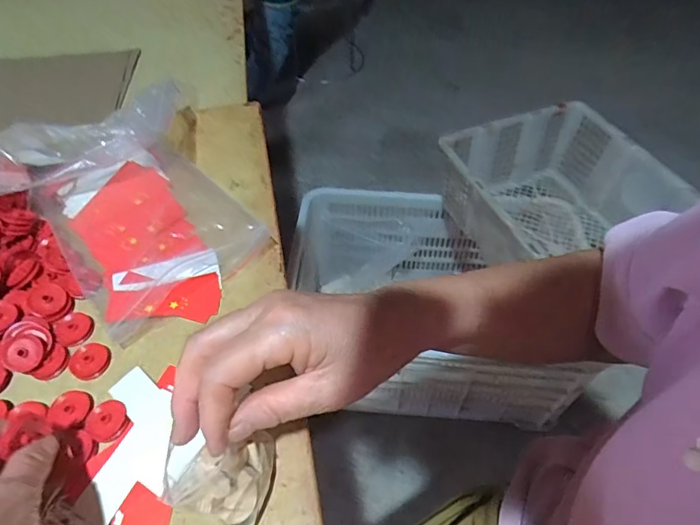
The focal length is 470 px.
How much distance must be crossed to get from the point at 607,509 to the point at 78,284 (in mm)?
426

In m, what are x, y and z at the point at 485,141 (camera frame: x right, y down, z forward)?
(0.287, -0.256, 1.004)

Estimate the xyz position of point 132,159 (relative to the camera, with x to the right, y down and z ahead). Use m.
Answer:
(-0.223, -0.106, 0.485)

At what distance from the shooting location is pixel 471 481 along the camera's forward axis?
41.39 inches

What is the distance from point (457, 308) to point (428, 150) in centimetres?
136.5

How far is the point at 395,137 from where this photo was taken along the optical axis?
5.253 feet

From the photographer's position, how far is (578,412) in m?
1.068

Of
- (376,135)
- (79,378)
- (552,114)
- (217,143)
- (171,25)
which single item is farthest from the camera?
(376,135)

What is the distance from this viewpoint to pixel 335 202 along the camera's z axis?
1.145 meters

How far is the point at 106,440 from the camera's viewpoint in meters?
0.334

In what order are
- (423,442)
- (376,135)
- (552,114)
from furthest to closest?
(376,135), (423,442), (552,114)

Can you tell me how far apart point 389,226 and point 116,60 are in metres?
0.699

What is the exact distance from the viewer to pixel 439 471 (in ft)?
3.475

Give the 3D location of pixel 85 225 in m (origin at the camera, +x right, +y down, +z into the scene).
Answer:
(-0.250, -0.035, 0.447)

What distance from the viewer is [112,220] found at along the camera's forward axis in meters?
0.453

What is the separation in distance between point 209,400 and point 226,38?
2.032 feet

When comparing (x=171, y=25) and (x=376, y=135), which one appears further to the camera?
(x=376, y=135)

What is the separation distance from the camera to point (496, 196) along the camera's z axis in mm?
1081

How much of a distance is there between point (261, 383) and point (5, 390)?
0.240 m

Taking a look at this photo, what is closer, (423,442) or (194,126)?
(194,126)

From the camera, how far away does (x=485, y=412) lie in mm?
1095

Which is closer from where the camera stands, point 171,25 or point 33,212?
point 33,212

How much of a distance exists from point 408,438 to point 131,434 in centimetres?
85.5
